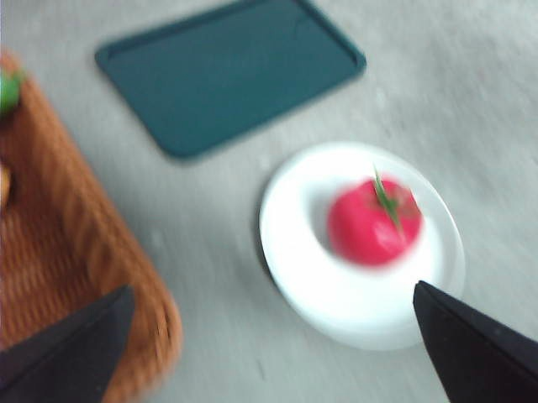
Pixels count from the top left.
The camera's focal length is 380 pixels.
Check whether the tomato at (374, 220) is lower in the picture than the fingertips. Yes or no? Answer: No.
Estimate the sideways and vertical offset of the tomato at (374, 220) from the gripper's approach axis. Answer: It's 7.5 cm right and 4.4 cm down.
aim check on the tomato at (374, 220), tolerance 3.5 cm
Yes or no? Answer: No
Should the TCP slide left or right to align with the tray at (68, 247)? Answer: That's left.
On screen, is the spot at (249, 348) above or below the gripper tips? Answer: The spot at (249, 348) appears below the gripper tips in the frame.
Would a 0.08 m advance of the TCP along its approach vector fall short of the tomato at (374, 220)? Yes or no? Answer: Yes
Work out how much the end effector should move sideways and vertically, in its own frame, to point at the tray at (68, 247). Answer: It's 15.9 cm left and 6.4 cm down in the gripper's frame.
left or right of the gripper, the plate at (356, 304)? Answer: Looks like right.
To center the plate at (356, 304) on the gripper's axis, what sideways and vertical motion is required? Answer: You'd move 6.8 cm right and 12.5 cm down.
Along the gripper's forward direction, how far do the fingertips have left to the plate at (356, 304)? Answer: 17.0 cm more.
